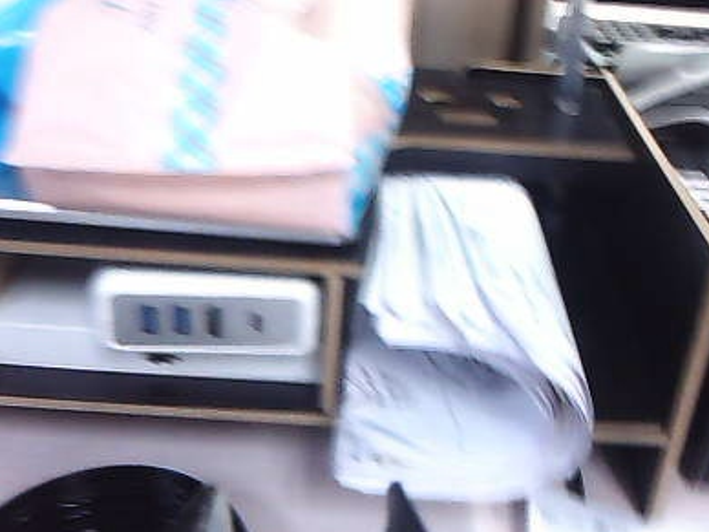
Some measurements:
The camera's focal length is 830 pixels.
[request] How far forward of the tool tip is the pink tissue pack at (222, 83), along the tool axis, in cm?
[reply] 17.7
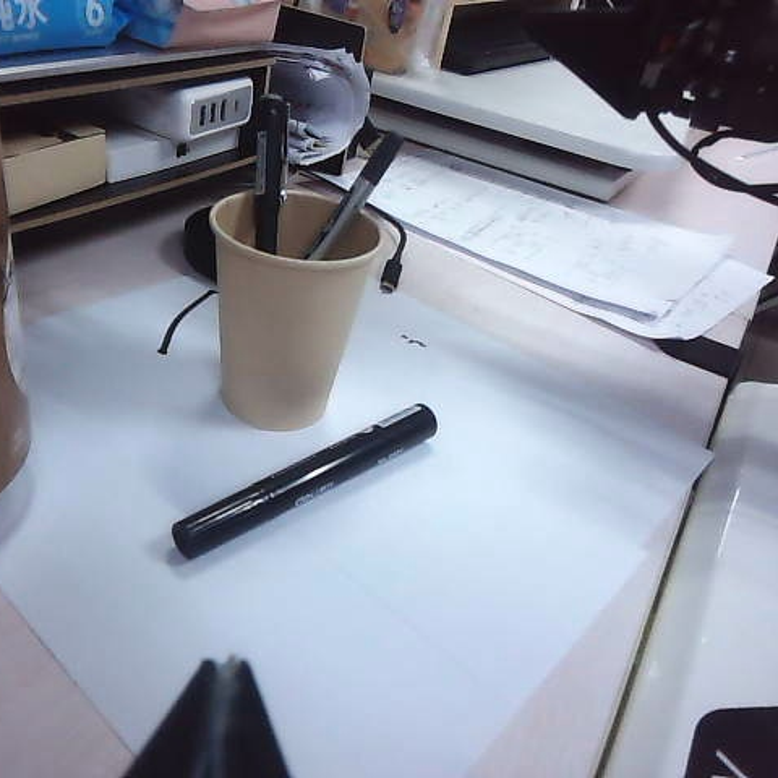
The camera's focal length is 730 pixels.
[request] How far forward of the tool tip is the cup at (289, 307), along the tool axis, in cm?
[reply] 20.9
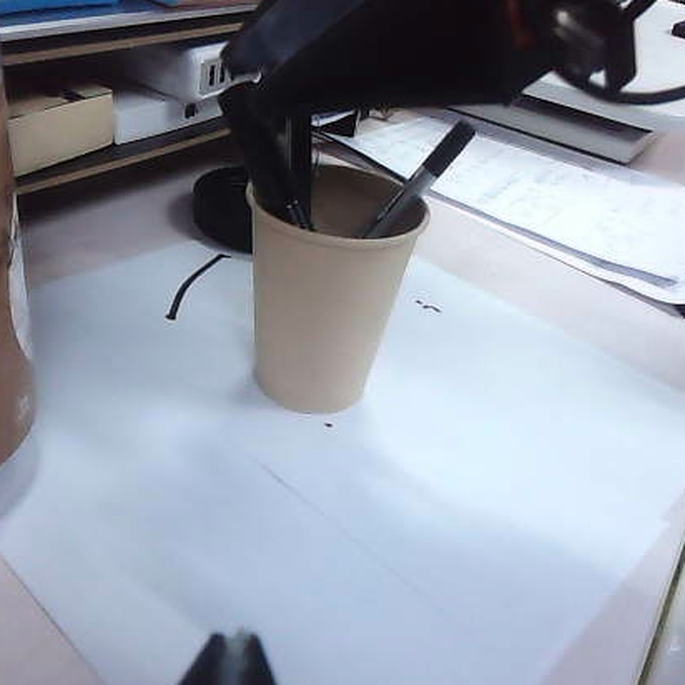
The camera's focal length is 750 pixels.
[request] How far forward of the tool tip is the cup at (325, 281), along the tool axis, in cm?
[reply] 20.8
